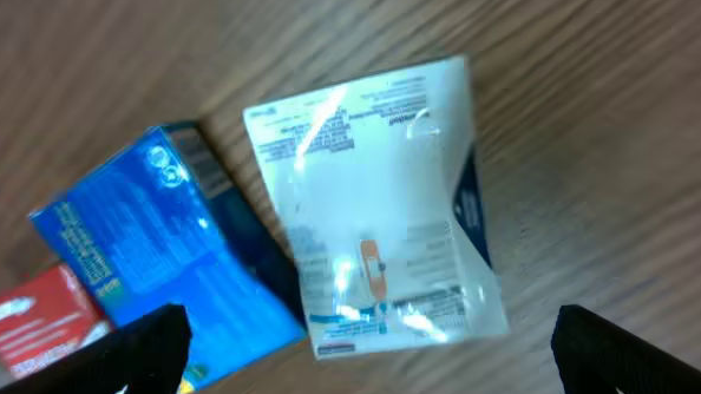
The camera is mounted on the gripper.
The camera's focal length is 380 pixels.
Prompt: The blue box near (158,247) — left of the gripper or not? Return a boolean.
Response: True

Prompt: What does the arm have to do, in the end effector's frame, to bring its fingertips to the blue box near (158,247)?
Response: 9.1 centimeters to the left / 2.3 centimeters down / 6.8 centimeters forward

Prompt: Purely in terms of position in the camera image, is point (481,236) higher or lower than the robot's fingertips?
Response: Higher

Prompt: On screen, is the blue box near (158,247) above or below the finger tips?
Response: Above

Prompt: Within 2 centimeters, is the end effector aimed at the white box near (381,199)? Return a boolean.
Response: True

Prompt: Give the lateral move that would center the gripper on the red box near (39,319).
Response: 16.3 centimeters to the left

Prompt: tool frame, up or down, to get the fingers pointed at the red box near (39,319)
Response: Down

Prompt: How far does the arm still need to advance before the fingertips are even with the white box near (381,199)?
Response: 5.4 centimeters

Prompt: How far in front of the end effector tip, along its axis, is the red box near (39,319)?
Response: 7.2 centimeters

